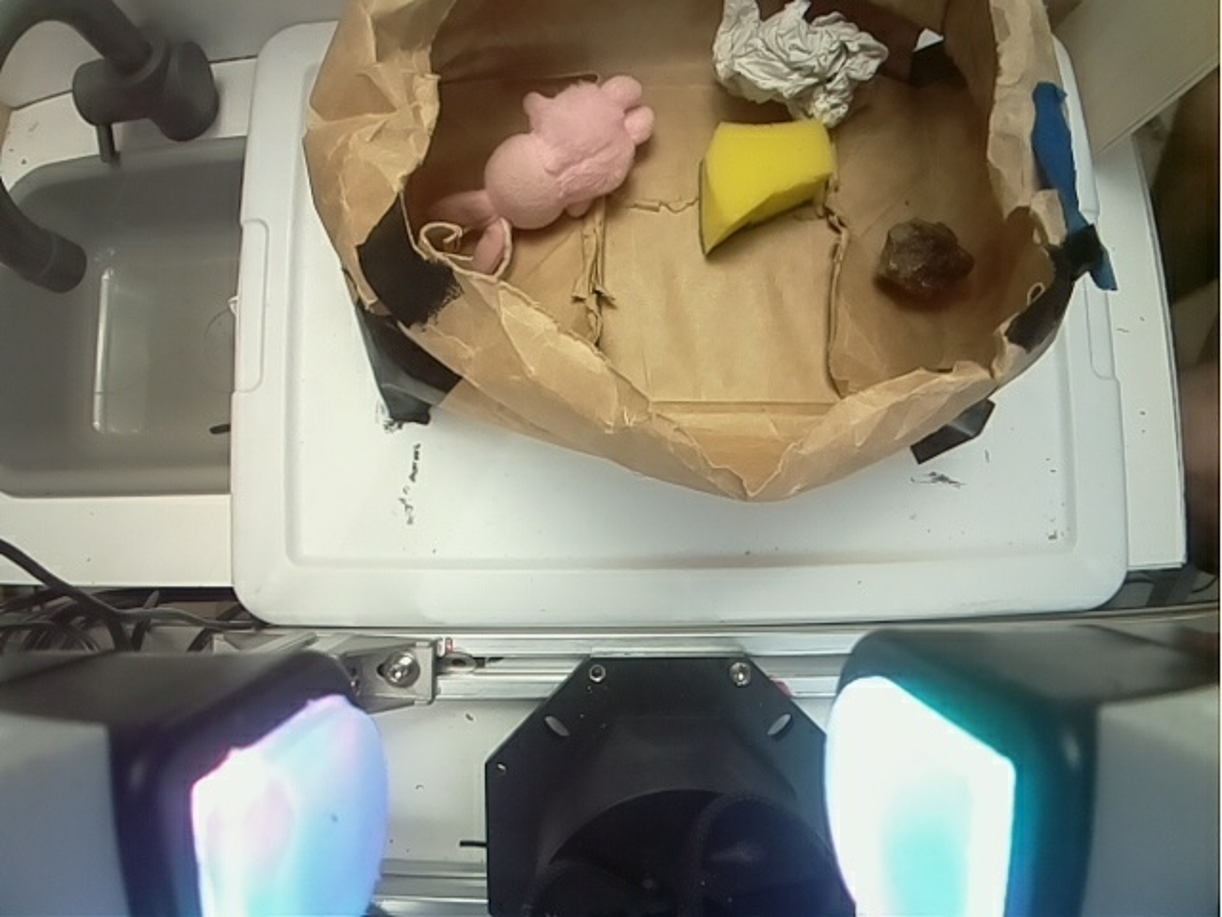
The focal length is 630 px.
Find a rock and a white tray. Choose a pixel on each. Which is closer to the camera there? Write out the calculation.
Rock: pixel (927, 260), depth ≈ 25.6 cm
White tray: pixel (669, 537), depth ≈ 28.2 cm
Depths: 25.6 < 28.2
Answer: rock
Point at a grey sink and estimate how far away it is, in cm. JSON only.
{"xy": [115, 325], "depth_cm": 38.9}
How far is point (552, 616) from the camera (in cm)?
28.3
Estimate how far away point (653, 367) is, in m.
0.282
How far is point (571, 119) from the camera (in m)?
0.249
